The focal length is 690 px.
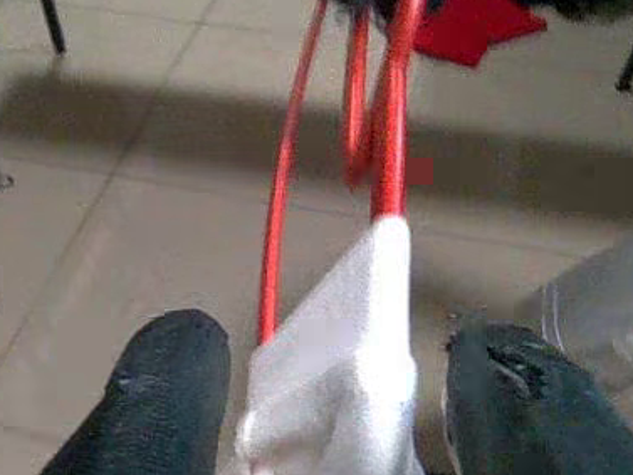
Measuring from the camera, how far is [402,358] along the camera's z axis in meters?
0.101

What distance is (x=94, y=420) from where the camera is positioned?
0.225 feet

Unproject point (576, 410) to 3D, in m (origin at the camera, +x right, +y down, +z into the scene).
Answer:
(0.027, 0.018, 0.071)

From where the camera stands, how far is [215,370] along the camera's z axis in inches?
3.31

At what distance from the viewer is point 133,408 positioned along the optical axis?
0.227 ft

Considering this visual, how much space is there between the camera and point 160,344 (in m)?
0.084

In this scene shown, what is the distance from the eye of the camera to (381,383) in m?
0.097

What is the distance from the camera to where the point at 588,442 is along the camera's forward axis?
0.219 ft

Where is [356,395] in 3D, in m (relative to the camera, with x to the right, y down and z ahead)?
(0.006, 0.023, 0.096)

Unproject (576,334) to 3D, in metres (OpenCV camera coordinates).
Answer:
(0.184, 0.070, 0.491)

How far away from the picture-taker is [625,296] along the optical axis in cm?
46.5

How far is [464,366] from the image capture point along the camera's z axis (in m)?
0.087
